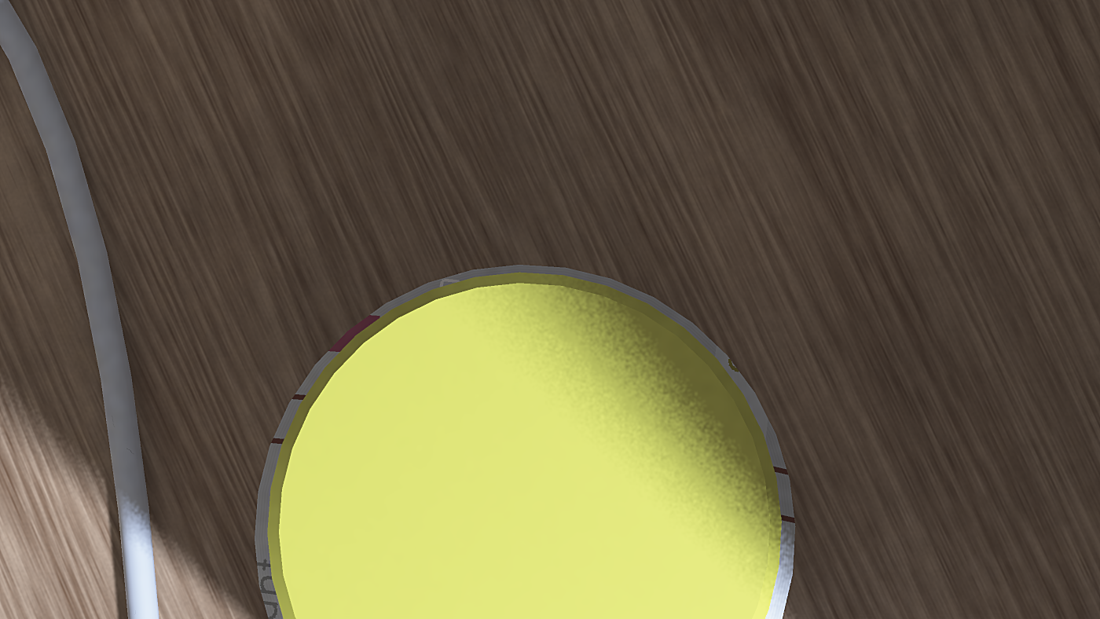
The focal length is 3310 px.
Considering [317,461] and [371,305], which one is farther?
[371,305]

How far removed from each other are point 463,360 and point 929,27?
16.8cm

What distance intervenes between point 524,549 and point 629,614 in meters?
0.020

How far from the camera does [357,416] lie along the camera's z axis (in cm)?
53.0

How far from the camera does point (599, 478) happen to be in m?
0.529

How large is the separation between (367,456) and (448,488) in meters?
0.014

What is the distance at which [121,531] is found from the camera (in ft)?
2.108

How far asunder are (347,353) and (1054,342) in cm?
17.8

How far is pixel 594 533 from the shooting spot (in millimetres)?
528

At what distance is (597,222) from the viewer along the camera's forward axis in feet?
2.146

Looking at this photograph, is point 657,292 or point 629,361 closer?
point 629,361

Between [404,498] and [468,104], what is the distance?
0.480ft

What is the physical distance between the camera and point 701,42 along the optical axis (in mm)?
658

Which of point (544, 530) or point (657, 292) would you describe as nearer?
point (544, 530)

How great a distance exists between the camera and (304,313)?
65.2 cm

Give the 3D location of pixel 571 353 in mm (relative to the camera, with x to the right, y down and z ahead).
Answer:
(3, 7, 532)

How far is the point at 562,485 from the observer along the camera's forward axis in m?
0.529

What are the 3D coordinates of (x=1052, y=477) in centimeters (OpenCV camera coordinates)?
(9.8, 3.3, 64.9)

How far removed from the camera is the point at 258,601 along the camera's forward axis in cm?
64.5

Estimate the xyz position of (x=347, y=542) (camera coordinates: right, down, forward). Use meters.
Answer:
(-0.032, 0.037, 0.528)

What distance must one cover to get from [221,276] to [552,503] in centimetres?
14.5
